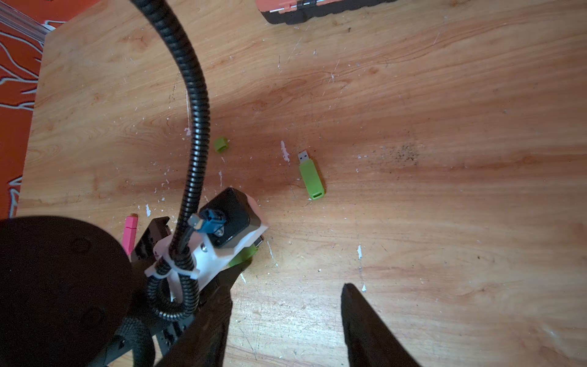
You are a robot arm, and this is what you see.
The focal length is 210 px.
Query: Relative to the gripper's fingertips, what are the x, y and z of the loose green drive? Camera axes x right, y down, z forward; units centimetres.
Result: (2.8, -5.0, 14.4)
